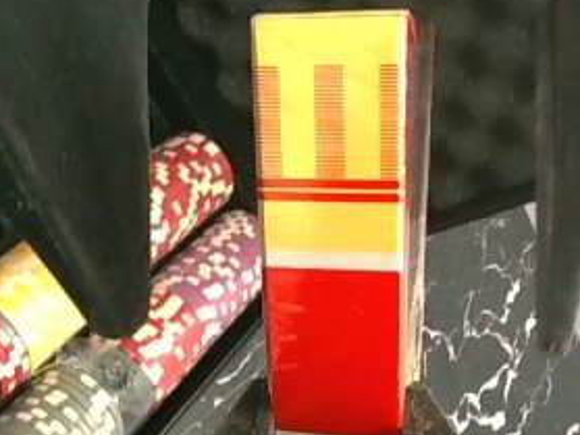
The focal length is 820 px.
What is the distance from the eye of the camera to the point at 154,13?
1.268 feet

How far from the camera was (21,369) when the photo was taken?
28.7 cm

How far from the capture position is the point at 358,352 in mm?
116

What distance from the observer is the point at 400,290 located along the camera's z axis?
114 millimetres

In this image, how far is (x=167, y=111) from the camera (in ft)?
1.28

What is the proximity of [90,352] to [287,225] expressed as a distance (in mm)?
218

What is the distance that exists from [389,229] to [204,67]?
298 millimetres

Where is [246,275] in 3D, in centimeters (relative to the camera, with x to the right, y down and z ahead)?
(-1.9, 2.7, 37.3)

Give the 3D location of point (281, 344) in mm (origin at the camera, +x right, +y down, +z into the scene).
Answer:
(-1, 19, 119)

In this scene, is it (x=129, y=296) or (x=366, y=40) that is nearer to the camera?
(x=366, y=40)

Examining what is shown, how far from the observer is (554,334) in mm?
135

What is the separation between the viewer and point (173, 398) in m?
0.35

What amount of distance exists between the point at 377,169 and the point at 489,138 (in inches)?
9.91

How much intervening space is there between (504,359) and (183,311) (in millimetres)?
358

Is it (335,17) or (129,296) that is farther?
(129,296)

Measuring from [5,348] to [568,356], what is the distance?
1.826ft

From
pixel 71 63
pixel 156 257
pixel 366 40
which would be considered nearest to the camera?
pixel 366 40

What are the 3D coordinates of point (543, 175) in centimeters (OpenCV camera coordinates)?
(3.7, -0.6, 11.9)

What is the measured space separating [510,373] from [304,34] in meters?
0.56

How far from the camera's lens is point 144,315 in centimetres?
17.7

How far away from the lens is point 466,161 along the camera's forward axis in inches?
14.11

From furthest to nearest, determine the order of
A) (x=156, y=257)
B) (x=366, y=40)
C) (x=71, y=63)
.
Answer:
(x=156, y=257) → (x=71, y=63) → (x=366, y=40)
